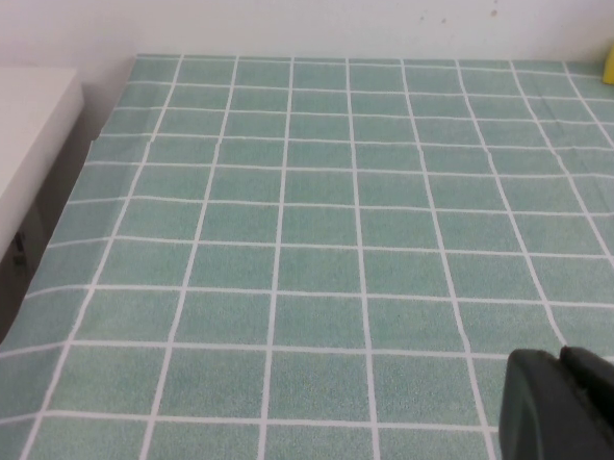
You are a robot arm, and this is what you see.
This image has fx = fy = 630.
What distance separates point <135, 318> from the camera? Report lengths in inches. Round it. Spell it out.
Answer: Fourteen inches.
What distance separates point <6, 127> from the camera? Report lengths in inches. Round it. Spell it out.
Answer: Nineteen inches.
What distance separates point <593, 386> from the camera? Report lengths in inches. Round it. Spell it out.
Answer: Four inches.
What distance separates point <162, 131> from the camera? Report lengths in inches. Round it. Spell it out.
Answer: Twenty inches.
